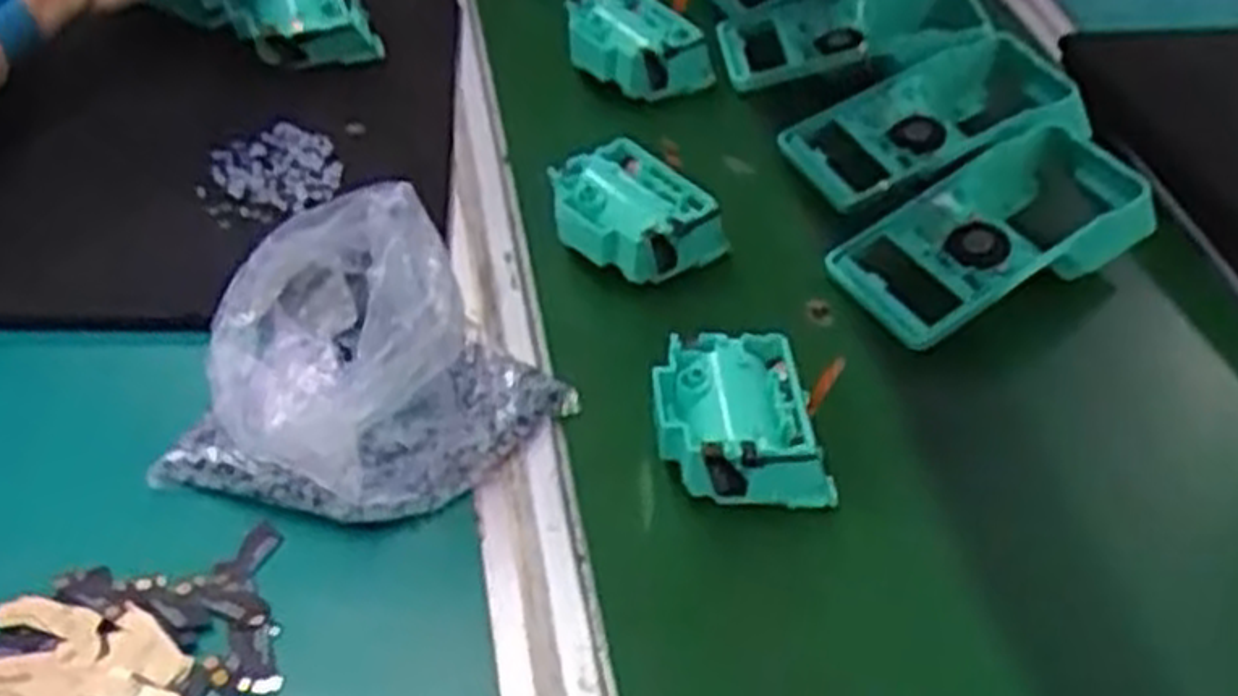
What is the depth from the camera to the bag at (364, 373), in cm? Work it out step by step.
Edge pixels: (150, 481), (445, 244)
True size parallel to the image plane ~ 15.6 cm
Apparent size = sqrt((445 - 150)**2 + (481 - 244)**2) = 378 px
Focal length ~ 1190 px
Depth = focal length * true size / apparent size = 1190 * 15.6 / 378 = 49.1 cm
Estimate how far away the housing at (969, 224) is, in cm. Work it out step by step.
Edge pixels: (856, 303), (1129, 167)
True size parallel to the image plane ~ 17.1 cm
Apparent size = sqrt((1129 - 856)**2 + (303 - 167)**2) = 305 px
Depth = focal length * true size / apparent size = 1190 * 17.1 / 305 = 66.7 cm
